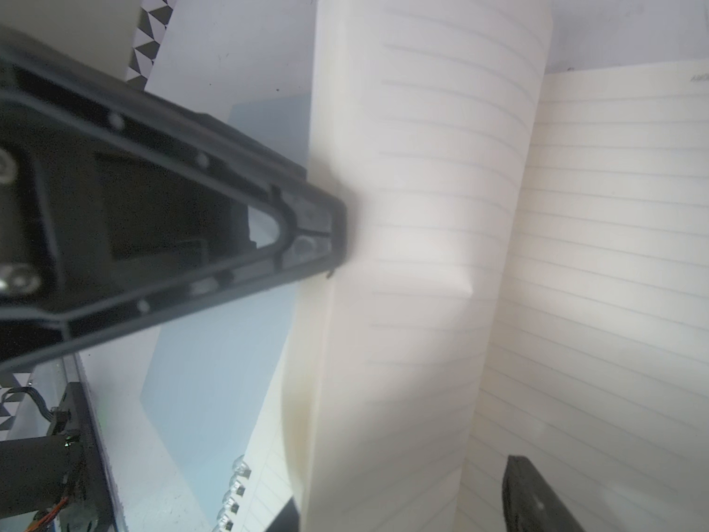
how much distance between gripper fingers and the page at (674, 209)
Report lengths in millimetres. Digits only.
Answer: 110
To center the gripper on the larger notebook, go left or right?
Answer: right
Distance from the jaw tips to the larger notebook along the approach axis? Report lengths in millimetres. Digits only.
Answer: 31
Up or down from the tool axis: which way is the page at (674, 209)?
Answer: up
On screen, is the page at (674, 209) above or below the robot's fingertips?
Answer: above
